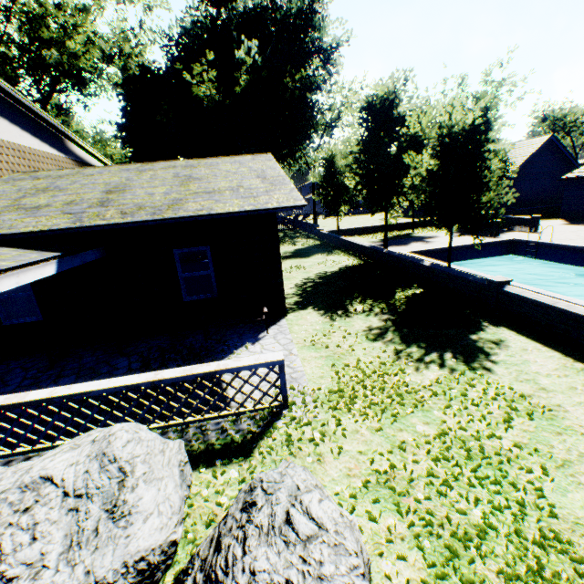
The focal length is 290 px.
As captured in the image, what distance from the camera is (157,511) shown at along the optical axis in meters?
2.68

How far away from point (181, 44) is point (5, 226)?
5433cm

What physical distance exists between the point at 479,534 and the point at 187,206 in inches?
309

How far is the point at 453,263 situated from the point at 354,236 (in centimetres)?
1016

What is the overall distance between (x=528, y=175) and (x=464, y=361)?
35.7m

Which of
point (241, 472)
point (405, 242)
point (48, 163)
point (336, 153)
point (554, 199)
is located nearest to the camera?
point (241, 472)

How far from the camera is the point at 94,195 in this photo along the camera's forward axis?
8602 millimetres

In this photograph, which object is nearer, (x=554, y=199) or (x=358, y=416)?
(x=358, y=416)

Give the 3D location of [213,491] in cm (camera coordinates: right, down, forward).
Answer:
(-104, 265, 388)

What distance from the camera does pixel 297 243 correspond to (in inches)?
1048

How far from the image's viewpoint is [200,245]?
859cm

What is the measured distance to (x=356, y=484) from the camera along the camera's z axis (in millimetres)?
3797

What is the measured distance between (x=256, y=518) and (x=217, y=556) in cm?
45

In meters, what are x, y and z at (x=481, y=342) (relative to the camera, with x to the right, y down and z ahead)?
(4.48, 1.20, 6.90)

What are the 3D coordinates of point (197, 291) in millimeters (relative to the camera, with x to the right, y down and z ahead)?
(-4414, -21, 13648)

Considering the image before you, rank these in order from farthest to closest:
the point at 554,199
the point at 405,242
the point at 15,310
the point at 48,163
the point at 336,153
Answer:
the point at 554,199 > the point at 336,153 > the point at 405,242 > the point at 48,163 > the point at 15,310

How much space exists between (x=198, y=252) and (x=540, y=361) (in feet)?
71.2

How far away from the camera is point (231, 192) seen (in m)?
8.24

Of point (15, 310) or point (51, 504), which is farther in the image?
point (15, 310)

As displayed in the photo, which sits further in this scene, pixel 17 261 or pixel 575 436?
pixel 17 261

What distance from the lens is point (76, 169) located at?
12211mm

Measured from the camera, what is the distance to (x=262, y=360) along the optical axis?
4871mm

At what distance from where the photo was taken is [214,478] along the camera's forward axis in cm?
407
